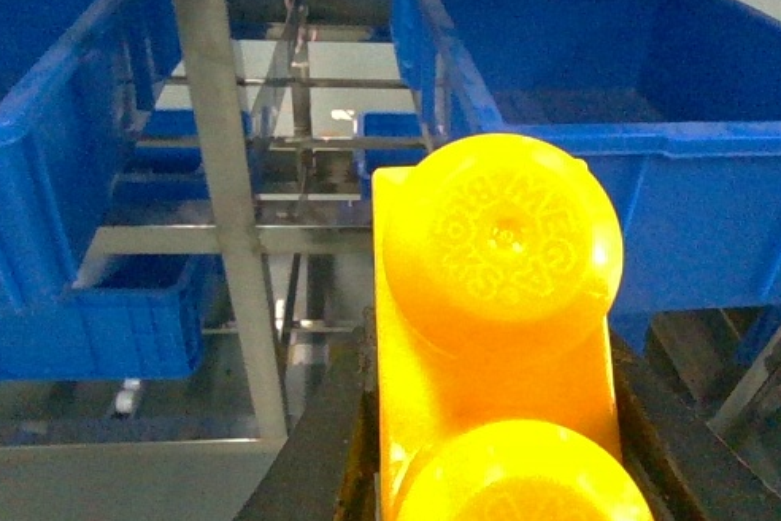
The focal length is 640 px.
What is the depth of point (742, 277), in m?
0.507
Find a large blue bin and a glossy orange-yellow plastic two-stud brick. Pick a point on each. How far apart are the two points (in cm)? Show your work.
Large blue bin: pixel (751, 154), depth ≈ 42.2 cm
Glossy orange-yellow plastic two-stud brick: pixel (505, 480), depth ≈ 6.4 cm
Offset across the image ≈ 21.9 cm
Depth offset = 42.2 - 6.4 = 35.8 cm
Total distance = sqrt(offset across the image^2 + depth offset^2) = sqrt(21.9^2 + 35.8^2) = 42.0 cm
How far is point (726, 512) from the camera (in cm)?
6.3
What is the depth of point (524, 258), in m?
0.069
